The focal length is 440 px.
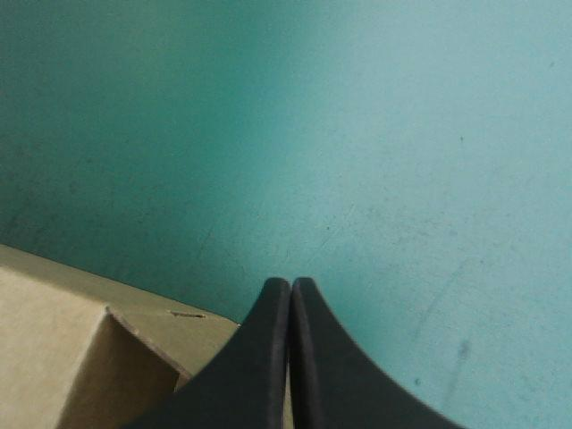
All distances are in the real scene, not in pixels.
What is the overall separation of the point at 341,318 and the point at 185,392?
9.95 inches

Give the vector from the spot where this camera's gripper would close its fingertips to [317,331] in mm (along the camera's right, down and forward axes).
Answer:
(5, -4, -32)

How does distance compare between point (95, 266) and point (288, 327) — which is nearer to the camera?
point (288, 327)

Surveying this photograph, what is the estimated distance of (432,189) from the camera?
31.8 centimetres

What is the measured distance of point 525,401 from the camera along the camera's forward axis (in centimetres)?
28.3

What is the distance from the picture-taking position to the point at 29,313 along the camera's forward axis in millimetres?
152

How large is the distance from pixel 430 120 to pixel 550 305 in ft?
0.487

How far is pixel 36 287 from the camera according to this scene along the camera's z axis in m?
0.154

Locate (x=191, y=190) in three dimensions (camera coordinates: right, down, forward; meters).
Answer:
(-0.072, -0.002, 0.341)

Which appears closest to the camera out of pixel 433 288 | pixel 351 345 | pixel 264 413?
pixel 264 413

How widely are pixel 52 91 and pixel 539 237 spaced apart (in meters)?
0.391

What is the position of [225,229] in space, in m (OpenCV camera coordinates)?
(-0.045, 0.027, 0.332)

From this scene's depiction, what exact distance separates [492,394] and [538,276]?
8.3 cm

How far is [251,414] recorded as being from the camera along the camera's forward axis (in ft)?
0.202

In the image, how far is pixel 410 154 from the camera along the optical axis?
325 millimetres

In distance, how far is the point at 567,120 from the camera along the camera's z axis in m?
0.316

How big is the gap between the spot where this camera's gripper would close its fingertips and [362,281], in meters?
0.199

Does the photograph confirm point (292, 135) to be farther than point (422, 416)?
Yes

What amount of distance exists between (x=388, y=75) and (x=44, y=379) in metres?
0.292

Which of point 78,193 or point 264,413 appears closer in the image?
point 264,413

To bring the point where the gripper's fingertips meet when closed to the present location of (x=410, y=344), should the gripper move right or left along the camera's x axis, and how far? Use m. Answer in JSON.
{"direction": "right", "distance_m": 0.083}

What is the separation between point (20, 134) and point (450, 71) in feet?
1.139

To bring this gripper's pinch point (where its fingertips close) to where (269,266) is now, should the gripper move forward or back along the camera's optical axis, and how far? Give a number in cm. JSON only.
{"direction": "forward", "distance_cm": 19.9}

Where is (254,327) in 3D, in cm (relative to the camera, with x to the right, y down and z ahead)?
(-0.6, 2.8, 9.1)

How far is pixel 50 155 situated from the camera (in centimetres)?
36.2

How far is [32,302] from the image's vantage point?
15.3 cm

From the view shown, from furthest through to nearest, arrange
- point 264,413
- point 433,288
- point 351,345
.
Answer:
1. point 433,288
2. point 351,345
3. point 264,413
